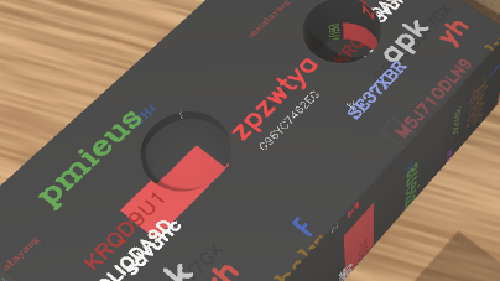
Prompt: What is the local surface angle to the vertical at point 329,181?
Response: 90 degrees

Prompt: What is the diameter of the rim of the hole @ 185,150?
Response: 2.9 cm

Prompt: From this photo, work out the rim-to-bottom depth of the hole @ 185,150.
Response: 0.5 cm

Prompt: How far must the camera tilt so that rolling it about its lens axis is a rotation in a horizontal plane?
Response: 30 degrees

